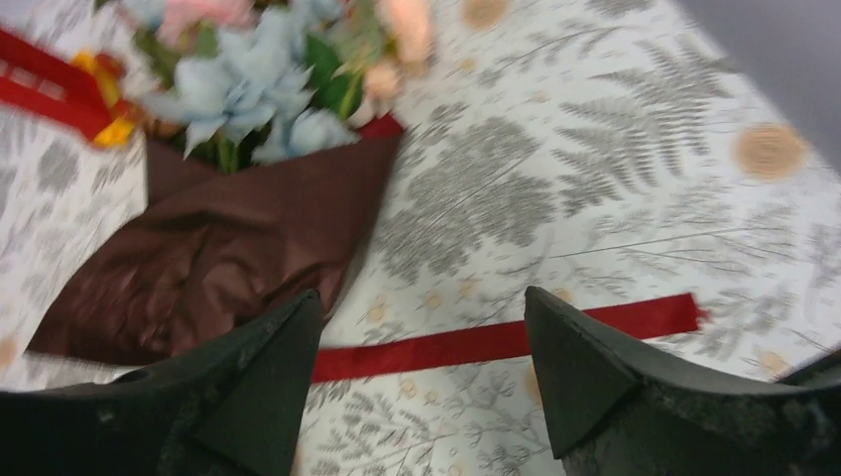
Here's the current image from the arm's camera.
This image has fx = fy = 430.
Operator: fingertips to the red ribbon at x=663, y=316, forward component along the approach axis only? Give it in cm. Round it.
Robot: Around 7 centimetres.
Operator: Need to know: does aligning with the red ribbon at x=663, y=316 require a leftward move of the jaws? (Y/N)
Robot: N.
